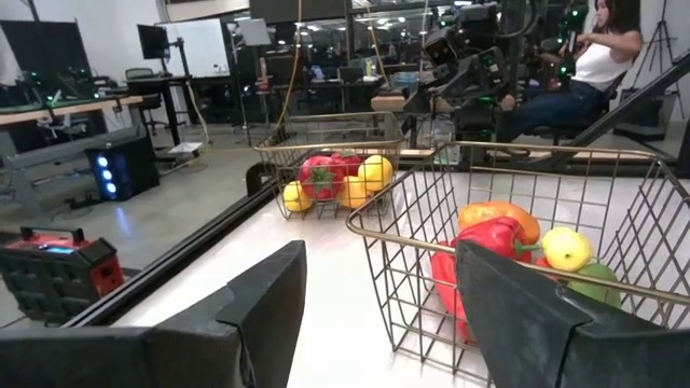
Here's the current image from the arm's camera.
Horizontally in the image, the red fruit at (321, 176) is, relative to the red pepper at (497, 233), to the left.
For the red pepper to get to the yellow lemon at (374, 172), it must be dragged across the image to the left.
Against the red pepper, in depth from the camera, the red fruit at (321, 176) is farther.
